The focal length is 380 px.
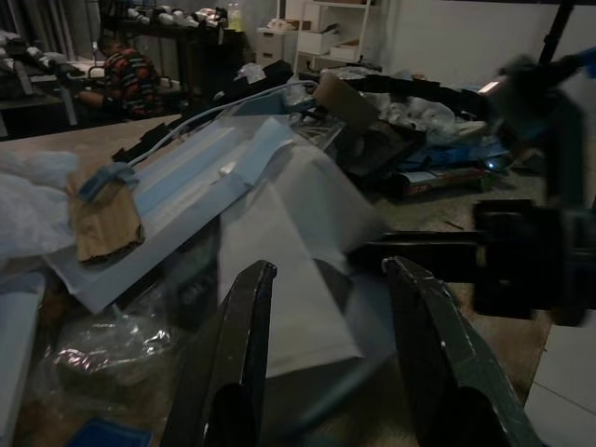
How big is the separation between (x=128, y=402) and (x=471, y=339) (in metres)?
0.142

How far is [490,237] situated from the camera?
0.593 ft

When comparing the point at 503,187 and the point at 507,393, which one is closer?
the point at 507,393

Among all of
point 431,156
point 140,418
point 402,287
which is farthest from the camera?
point 431,156

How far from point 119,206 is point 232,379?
0.199 metres

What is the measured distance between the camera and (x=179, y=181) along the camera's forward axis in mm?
257

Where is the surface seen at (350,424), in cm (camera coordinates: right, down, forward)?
(2.0, 8.7, 16.3)

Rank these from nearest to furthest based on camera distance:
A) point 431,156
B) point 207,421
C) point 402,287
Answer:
1. point 207,421
2. point 402,287
3. point 431,156

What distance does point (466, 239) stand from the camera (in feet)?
0.615

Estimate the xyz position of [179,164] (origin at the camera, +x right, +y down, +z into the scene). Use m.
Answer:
(-0.085, -0.039, 0.262)

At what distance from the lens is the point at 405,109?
475 millimetres

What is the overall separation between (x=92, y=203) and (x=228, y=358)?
0.210 m

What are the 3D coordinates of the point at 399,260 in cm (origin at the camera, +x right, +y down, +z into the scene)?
(2.6, 1.0, 10.3)

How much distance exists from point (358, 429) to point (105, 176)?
0.705 ft

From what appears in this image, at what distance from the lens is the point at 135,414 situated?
5.98 inches

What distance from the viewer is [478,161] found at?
19.72 inches

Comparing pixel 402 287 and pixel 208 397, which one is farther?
pixel 402 287

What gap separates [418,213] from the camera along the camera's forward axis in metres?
0.403

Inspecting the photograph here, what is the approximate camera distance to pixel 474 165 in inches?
19.63

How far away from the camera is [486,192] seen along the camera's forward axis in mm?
470

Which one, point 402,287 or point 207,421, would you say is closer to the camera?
point 207,421

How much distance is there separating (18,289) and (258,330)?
167 millimetres

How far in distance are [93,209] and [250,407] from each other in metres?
0.205
